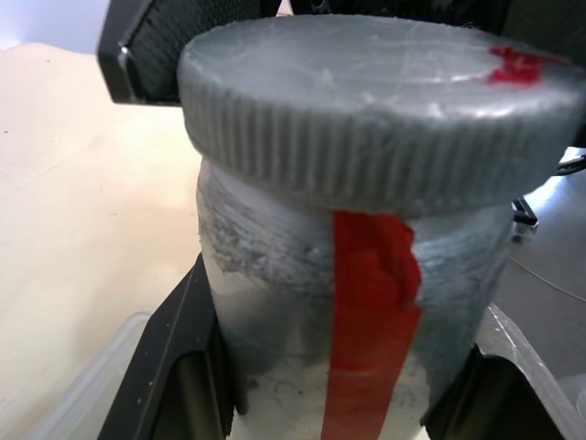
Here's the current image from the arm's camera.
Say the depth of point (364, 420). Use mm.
60

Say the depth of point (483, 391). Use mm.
61

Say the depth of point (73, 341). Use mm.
197

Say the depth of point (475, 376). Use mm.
61

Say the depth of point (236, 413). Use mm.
71

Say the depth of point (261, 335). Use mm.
56

